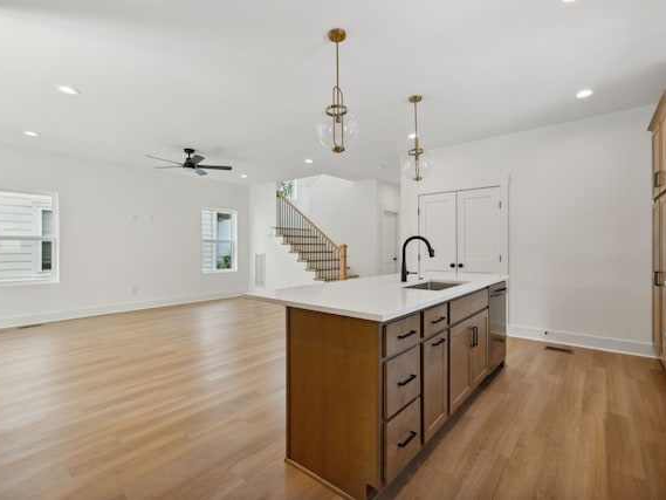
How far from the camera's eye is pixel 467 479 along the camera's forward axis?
1707mm

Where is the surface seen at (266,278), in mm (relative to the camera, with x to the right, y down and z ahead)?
(-1671, 708, 8394)

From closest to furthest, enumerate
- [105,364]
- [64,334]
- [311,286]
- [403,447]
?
[403,447] → [311,286] → [105,364] → [64,334]

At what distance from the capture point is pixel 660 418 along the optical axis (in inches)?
88.7

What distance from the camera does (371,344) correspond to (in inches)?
58.6

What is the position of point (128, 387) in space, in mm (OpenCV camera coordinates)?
(-1766, 1183, 2910)

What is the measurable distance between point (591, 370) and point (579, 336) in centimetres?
91

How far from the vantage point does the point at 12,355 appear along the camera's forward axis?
12.6 ft

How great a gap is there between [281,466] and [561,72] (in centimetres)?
376

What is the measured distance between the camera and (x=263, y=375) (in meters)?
3.16

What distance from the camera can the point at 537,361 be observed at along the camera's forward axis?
3448mm

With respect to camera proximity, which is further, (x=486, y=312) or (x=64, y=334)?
(x=64, y=334)

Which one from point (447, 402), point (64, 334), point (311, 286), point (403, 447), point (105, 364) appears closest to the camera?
point (403, 447)

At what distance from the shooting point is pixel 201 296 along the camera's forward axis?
770cm

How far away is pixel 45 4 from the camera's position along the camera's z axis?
2.16 m

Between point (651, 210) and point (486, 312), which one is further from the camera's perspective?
point (651, 210)

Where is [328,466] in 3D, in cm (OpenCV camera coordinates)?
(-2, 109, 167)

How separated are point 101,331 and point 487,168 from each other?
19.7 ft

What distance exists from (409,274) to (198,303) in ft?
18.5

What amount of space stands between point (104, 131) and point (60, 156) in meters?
1.88

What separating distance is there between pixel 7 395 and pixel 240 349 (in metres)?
1.96

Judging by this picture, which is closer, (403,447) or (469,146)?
(403,447)

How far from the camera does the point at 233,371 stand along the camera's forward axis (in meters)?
3.25
